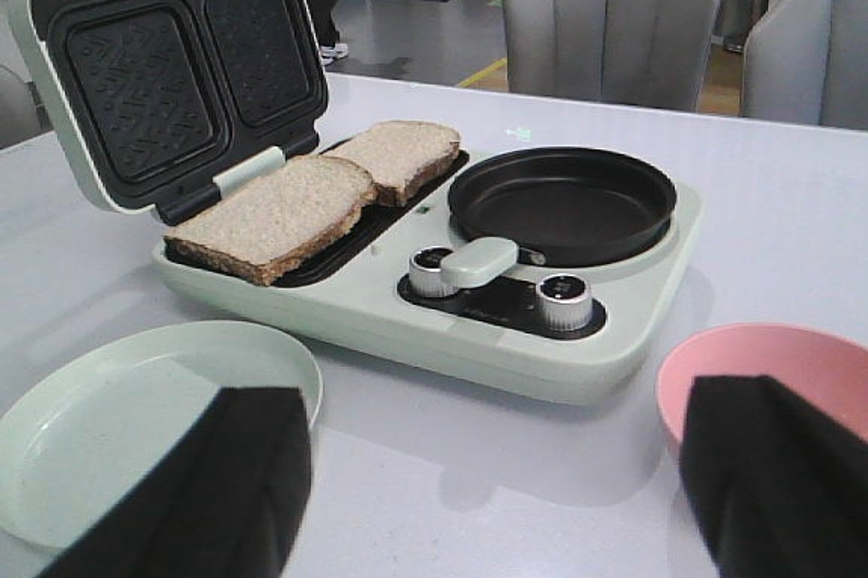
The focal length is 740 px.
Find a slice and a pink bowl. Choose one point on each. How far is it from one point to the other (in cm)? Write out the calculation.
Slice: at (293, 212), depth ≈ 53.2 cm
Pink bowl: at (867, 393), depth ≈ 39.0 cm
Gap in the image plane ≈ 34.9 cm
Depth gap = 53.2 − 39.0 = 14.2 cm
Distance = √(gap in the image plane² + depth gap²) = √(34.9² + 14.2²) = 37.7 cm
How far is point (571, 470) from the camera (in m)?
0.41
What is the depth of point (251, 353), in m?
0.50
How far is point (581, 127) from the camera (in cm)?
86.8
